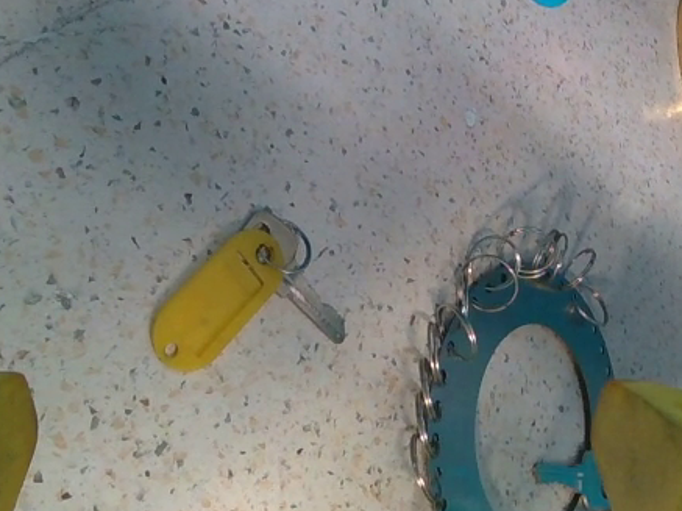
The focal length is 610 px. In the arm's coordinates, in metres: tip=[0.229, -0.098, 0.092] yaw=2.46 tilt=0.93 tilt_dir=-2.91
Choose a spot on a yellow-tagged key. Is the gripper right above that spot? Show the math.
Yellow-tagged key: at (230, 288)
Going straight down, the gripper lands at: (111, 371)
Offset right in the image ≈ 0.033 m
Offset up in the image ≈ 0.023 m
Image right, in the arm's axes = (cos(yaw), sin(yaw)) = (cos(2.46), sin(2.46)) = (-0.777, 0.630)
Image up, in the arm's axes = (-sin(yaw), cos(yaw)) = (-0.630, -0.777)
Move = offset right × image right + offset up × image up = 0.033 × (-0.777, 0.630) + 0.023 × (-0.630, -0.777) = (-0.040, 0.003) m
Goal = tip + move = (0.229, -0.098) + (-0.040, 0.003) = (0.189, -0.095) m
Distance to move = √((-0.040)² + 0.003²) = 0.040 m
Lined up (within 0.02 m)? 0.040 ≥ 0.02, so no
